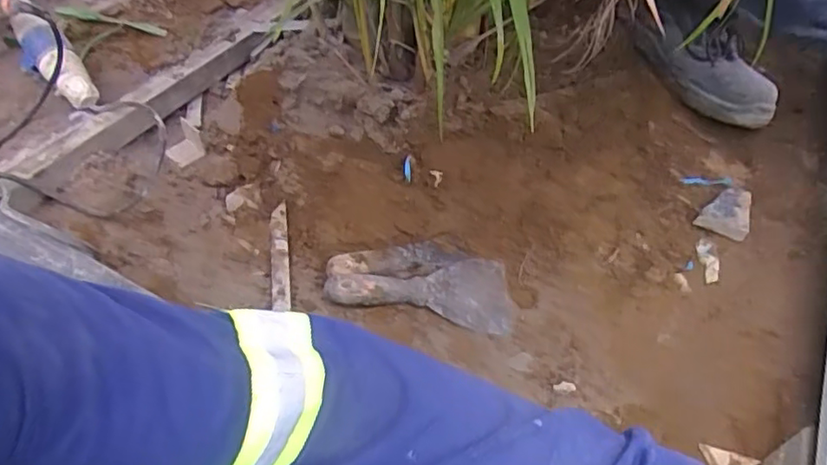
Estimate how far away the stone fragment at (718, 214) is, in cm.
74.7
